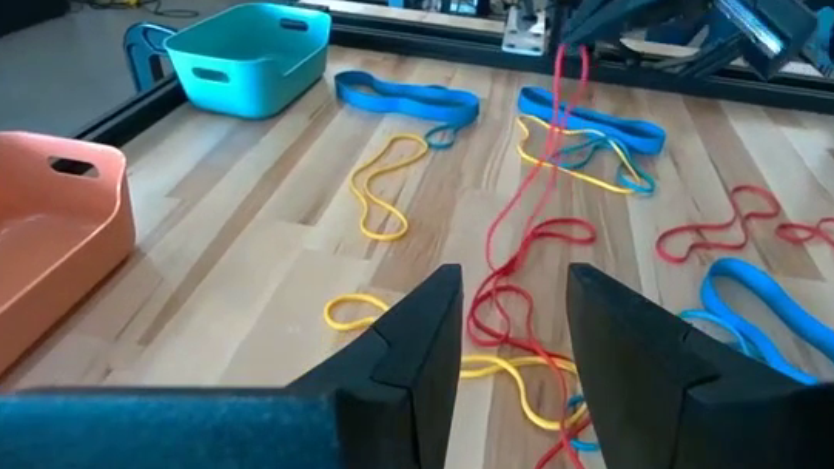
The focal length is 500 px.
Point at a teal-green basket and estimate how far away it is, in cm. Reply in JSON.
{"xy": [281, 43], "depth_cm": 54.4}
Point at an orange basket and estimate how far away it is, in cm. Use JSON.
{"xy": [56, 215], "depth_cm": 31.4}
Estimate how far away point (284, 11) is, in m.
0.534
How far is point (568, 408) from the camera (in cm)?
24.9
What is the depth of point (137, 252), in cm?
30.8
